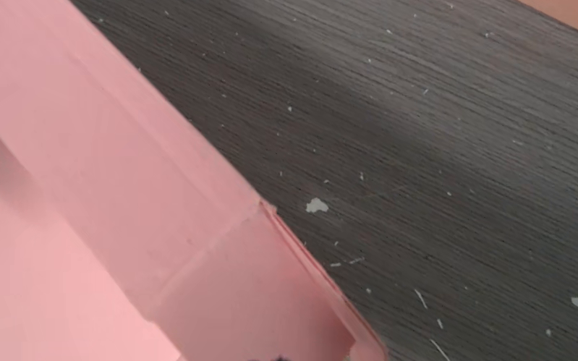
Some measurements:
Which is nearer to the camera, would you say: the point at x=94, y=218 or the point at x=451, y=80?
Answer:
The point at x=94, y=218.
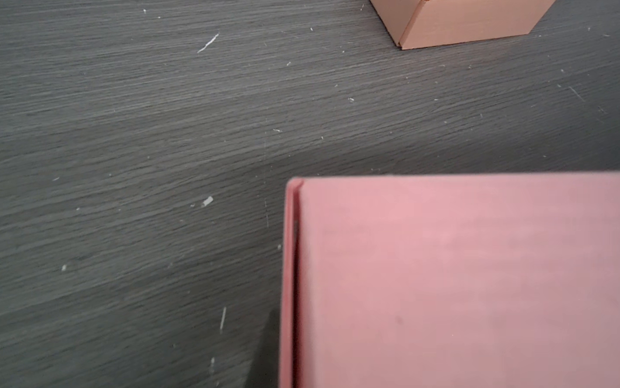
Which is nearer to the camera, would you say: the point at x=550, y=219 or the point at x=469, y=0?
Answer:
The point at x=550, y=219.
